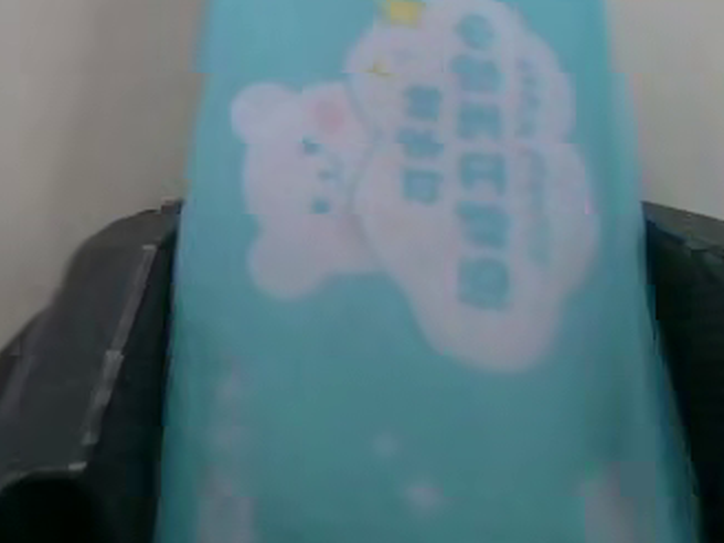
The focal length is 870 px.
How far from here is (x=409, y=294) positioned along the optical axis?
3.04 inches

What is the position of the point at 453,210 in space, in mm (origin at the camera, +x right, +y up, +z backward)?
(8, 6, -80)

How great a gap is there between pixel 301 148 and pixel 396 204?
0.036 ft

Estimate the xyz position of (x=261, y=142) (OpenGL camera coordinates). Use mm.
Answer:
(-10, 13, -82)

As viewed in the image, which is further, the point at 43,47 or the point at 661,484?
the point at 43,47

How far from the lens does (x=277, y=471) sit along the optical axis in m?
0.071

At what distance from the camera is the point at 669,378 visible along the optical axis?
3.28 inches

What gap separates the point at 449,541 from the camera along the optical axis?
71mm

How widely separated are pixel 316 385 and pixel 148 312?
0.015 meters

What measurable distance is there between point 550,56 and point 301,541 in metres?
0.053

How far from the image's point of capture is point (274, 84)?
86 mm

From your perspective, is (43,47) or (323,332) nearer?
(323,332)

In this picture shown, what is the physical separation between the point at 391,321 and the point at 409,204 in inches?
0.45

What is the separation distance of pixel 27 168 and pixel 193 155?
32 mm

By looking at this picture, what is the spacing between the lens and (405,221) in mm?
80

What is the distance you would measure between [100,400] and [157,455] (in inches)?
0.52

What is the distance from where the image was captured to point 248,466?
0.234 ft

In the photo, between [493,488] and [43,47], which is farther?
[43,47]

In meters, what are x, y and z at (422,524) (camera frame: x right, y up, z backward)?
(0.005, -0.020, -0.071)

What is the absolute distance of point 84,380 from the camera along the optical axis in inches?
2.44

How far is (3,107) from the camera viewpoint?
10.3 centimetres
